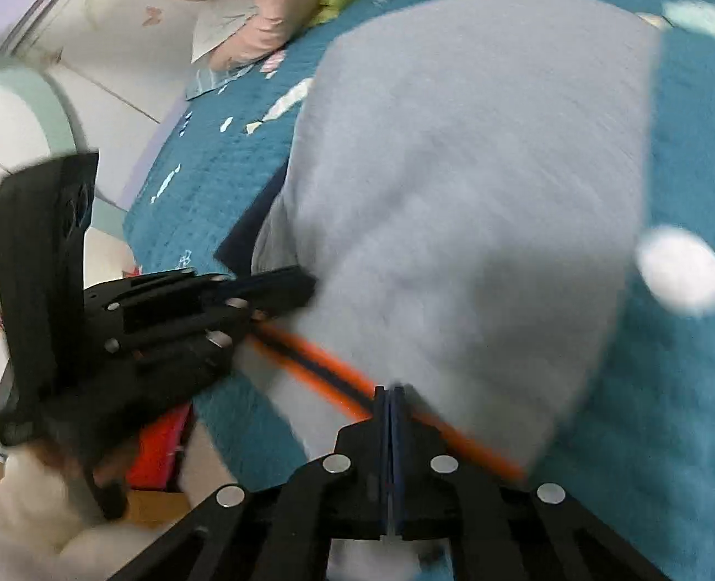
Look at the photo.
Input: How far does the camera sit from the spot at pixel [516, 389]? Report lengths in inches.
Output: 4.5
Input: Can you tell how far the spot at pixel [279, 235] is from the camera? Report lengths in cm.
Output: 21.1
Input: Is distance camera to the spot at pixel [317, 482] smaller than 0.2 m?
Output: Yes.
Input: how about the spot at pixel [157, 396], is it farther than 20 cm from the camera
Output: No.
